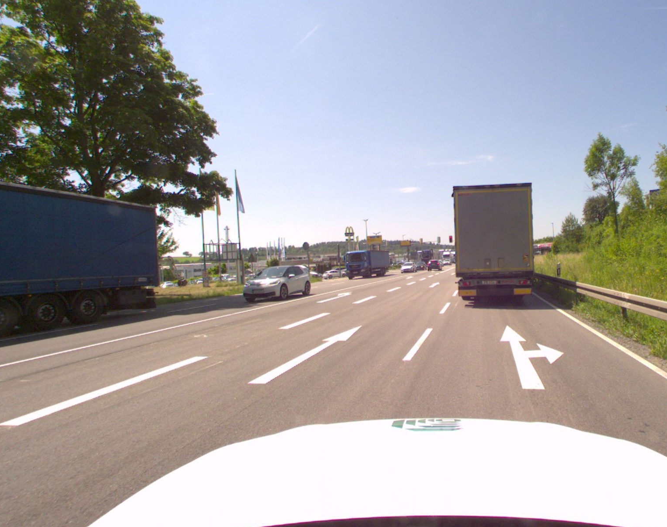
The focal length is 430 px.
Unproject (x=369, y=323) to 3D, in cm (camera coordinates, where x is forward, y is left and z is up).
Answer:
(1068, -99, -149)

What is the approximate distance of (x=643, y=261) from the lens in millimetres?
17283

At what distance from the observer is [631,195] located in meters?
33.4

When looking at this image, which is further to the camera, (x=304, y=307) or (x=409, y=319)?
(x=304, y=307)

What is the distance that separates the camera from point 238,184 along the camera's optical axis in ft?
149

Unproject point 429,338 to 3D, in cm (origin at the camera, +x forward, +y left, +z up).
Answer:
(817, -195, -146)

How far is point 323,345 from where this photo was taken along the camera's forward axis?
26.9ft

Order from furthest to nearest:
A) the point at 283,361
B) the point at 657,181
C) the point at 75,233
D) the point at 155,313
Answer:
the point at 657,181 → the point at 155,313 → the point at 75,233 → the point at 283,361

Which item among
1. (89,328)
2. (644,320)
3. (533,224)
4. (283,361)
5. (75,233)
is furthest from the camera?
(75,233)

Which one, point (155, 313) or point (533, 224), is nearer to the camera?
point (533, 224)

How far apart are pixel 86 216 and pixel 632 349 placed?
15890 millimetres

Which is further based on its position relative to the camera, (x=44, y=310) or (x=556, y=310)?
(x=44, y=310)

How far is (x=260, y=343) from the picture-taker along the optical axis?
8.92 meters

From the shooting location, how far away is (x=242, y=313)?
1519 cm

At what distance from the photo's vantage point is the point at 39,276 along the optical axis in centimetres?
1406

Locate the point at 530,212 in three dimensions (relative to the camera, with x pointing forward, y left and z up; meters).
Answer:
(12.40, -6.25, 1.59)

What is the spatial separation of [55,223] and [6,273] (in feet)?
6.49

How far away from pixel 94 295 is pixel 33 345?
5041 millimetres

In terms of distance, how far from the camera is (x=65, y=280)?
14798 mm

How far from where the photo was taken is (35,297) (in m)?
14.5

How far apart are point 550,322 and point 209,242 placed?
132 ft

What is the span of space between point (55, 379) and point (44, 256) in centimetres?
838

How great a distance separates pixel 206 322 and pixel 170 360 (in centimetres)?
523
